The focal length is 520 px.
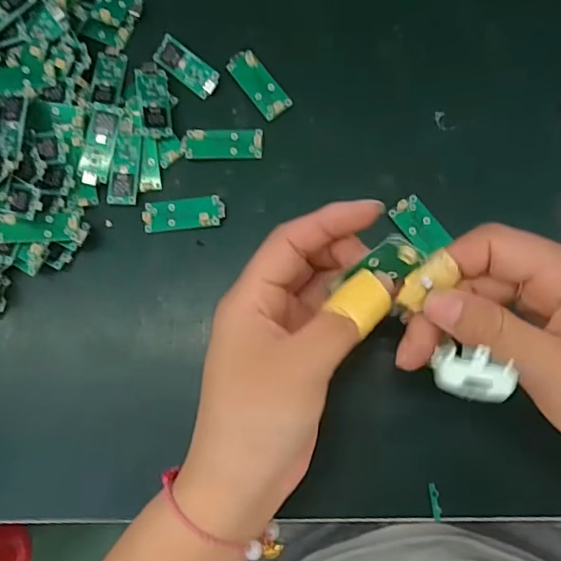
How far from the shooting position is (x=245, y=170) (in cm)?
31.9

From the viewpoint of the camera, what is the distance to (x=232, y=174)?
319 millimetres

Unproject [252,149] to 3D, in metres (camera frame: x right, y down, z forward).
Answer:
(-0.017, -0.081, 0.319)

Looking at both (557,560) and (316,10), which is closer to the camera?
(316,10)

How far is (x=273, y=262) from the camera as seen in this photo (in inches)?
8.45

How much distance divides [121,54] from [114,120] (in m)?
0.056

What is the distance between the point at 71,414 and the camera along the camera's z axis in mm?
310

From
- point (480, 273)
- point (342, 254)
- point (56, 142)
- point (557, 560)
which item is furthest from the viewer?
point (557, 560)

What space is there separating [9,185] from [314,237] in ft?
0.671

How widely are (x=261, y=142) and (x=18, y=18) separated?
17.1cm

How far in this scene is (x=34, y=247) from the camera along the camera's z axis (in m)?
0.308

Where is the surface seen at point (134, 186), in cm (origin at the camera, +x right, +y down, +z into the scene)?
(-9.1, -5.8, 32.2)

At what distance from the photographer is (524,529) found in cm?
38.3

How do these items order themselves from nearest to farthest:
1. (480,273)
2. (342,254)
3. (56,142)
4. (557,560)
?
(480,273), (342,254), (56,142), (557,560)

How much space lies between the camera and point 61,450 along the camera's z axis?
30.7cm

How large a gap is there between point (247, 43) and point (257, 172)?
0.287ft

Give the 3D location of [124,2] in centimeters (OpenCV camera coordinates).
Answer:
(-10.4, -18.6, 34.5)

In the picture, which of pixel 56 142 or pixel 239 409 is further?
pixel 56 142

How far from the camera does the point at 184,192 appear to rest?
322mm

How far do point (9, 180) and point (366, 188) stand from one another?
0.213 meters

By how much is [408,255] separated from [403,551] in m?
0.248

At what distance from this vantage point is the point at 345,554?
1.195ft
